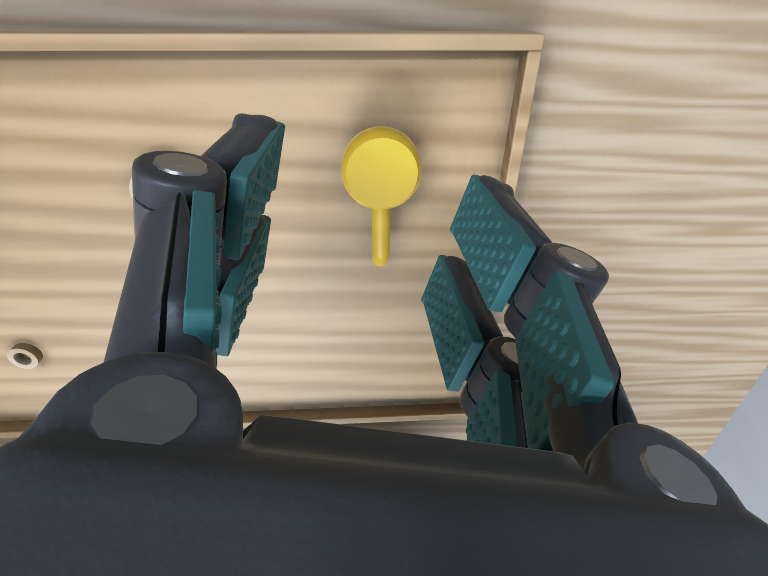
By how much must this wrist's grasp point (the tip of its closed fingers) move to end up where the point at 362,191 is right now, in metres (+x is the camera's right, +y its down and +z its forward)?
(-0.003, -0.029, 0.054)

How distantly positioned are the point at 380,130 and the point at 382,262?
0.202 ft

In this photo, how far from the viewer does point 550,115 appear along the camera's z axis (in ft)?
0.655

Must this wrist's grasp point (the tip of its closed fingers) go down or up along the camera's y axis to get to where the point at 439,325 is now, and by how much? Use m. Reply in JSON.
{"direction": "down", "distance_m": 0.025}

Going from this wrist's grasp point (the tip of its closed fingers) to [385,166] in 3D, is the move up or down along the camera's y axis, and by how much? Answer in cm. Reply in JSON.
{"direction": "up", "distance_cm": 3.8}

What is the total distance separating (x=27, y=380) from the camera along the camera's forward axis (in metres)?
0.267

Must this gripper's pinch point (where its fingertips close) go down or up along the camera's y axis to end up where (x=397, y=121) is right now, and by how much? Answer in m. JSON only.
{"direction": "up", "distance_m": 0.062}

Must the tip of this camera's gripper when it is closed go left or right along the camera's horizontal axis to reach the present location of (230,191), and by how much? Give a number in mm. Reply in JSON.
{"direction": "left", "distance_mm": 25}

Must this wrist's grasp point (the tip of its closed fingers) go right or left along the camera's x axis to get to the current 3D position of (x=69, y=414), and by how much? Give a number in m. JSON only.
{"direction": "left", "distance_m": 0.019}

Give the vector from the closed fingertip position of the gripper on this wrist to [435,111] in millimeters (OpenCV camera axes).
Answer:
(29, -66, 62)

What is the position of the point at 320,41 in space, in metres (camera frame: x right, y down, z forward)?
(-0.024, -0.095, 0.164)

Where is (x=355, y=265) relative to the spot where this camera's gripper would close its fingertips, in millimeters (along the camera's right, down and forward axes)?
(-9, 0, 104)

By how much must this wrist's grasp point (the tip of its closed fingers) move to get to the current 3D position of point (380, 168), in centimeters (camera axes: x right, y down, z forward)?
(0.5, -3.7, 4.9)

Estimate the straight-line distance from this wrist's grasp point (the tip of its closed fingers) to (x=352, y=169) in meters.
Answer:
0.061

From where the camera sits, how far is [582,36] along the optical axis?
0.597 ft

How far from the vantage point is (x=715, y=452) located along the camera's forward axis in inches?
57.14

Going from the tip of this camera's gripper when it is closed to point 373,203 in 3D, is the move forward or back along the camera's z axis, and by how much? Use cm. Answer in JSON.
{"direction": "forward", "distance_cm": 5.7}

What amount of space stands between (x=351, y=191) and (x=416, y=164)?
0.030 meters

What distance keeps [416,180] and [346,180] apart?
0.097ft

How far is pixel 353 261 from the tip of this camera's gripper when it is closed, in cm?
10.4
